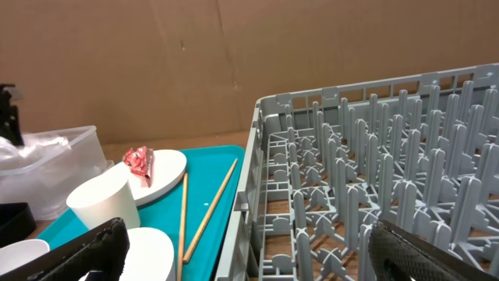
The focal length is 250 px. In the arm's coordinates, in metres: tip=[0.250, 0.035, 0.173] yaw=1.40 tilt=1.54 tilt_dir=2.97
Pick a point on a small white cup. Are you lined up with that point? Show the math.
Small white cup: pixel (101, 201)
Where the gripper would land, going straight down: below the picture
Gap right in the picture ≈ -0.202 m
Gap up in the picture ≈ 0.175 m
Picture right, in the arm's axes = (cos(yaw), sin(yaw)) = (cos(1.40), sin(1.40)) = (0.170, 0.985)
Picture up, in the arm's axes = (-sin(yaw), cos(yaw)) = (-0.985, 0.170)
Move = gap right × picture right + gap up × picture up = -0.202 × (0.170, 0.985) + 0.175 × (-0.985, 0.170) = (-0.207, -0.169) m
Target = tip + move = (0.250, 0.035) + (-0.207, -0.169) = (0.043, -0.134) m
Length of the move = √((-0.207)² + (-0.169)²) = 0.267 m
Lined up (within 0.02 m)? 0.267 ≥ 0.02, so no
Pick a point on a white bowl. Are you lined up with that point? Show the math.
White bowl: pixel (21, 252)
Where the gripper would land, going straight down: below the picture
Gap right in the picture ≈ -0.328 m
Gap up in the picture ≈ 0.159 m
Picture right, in the arm's axes = (cos(yaw), sin(yaw)) = (cos(1.40), sin(1.40)) = (0.170, 0.985)
Picture up, in the arm's axes = (-sin(yaw), cos(yaw)) = (-0.985, 0.170)
Move = gap right × picture right + gap up × picture up = -0.328 × (0.170, 0.985) + 0.159 × (-0.985, 0.170) = (-0.212, -0.296) m
Target = tip + move = (0.250, 0.035) + (-0.212, -0.296) = (0.038, -0.261) m
Length of the move = √((-0.212)² + (-0.296)²) = 0.364 m
Lined up (within 0.02 m)? 0.364 ≥ 0.02, so no
